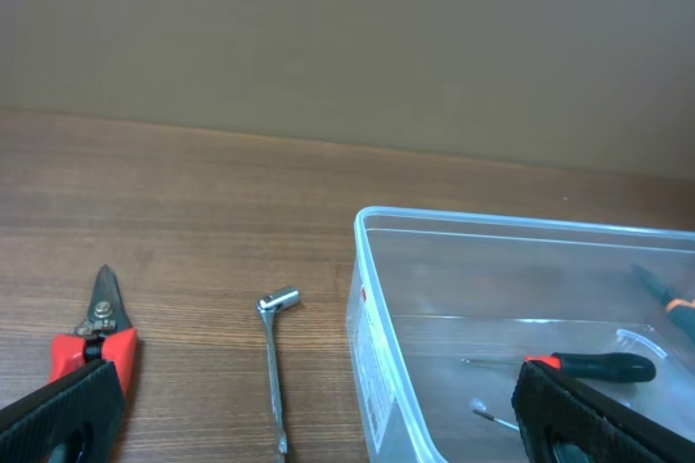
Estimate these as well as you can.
### Which direction, right or left in the image, do you nudge the wrench at (x=285, y=297) to move it farther from the screwdriver at (x=617, y=367)?
Left

### If detections are sorted by top-left-origin y in descending order, which comes first, the screwdriver at (x=617, y=367) or the wrench at (x=285, y=297)?
The screwdriver

### Sweeping sideways from the photo's centre, which direction gets you to the edge without ever passing the screwdriver at (x=617, y=367), right or left?
Left

### When handing tools across in bottom-to-top image order, which of the wrench at (x=285, y=297) or the screwdriver at (x=617, y=367) passes over last?
The wrench

